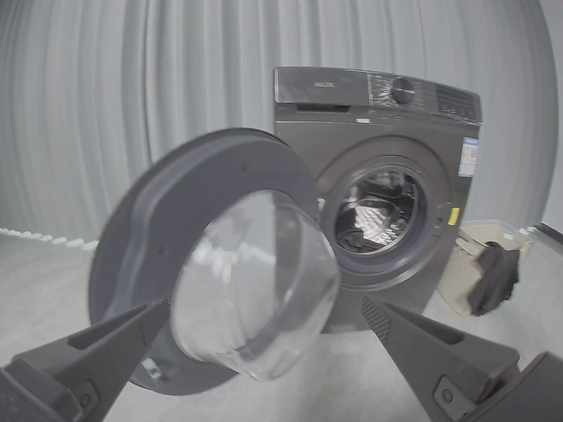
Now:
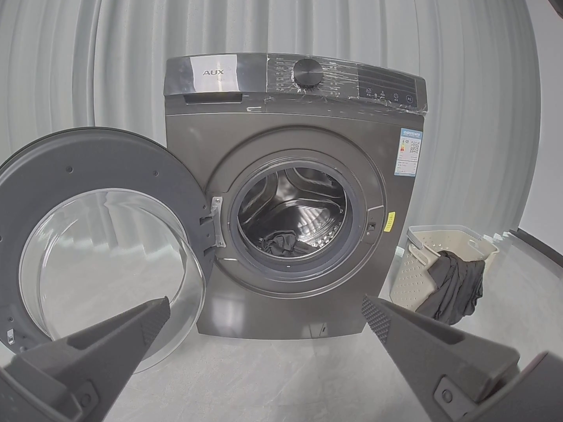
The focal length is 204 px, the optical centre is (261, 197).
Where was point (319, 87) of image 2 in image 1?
[410, 103]
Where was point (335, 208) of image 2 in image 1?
[391, 207]
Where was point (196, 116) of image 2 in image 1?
[307, 123]
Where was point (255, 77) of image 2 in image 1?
[359, 92]
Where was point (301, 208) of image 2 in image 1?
[358, 208]
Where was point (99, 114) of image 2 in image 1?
[152, 119]
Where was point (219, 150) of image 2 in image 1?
[327, 155]
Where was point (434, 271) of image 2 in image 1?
[482, 260]
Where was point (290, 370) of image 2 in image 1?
[365, 359]
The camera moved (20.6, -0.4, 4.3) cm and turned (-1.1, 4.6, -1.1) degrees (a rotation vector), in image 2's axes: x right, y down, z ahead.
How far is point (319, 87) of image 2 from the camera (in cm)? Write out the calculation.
Match in image 1: (410, 103)
Lens distortion: too large to triangulate
Depth by eye ≈ 36.9 cm
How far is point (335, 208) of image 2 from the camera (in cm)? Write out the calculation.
Match in image 1: (391, 207)
Lens distortion: too large to triangulate
Depth by eye ≈ 77.2 cm
